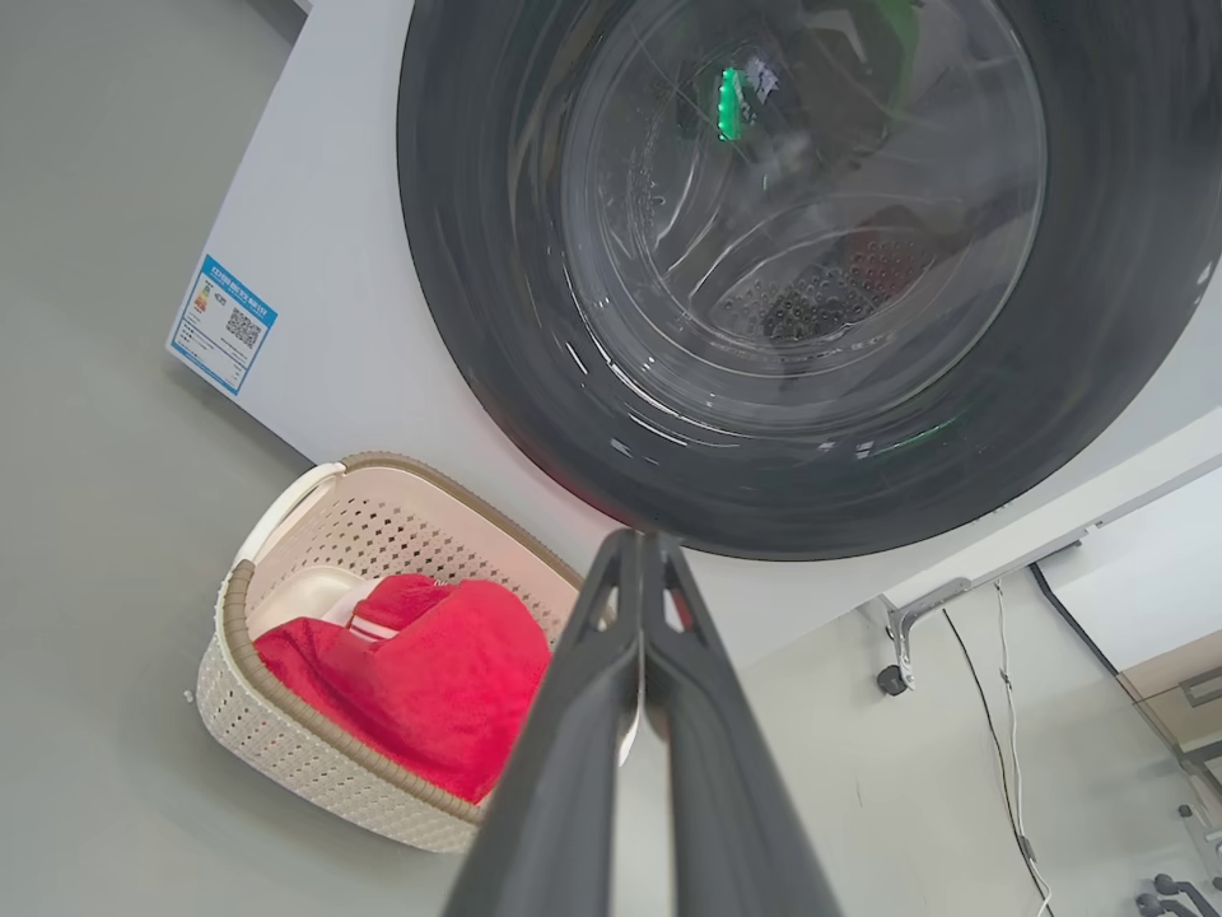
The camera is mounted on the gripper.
width check, the small white-and-blue label vs 5 inches: is it wider
Return a boolean.
false
Tell me the distance between the small white-and-blue label at (222, 329) and the basket at (374, 517). Give it in inches.
7 inches
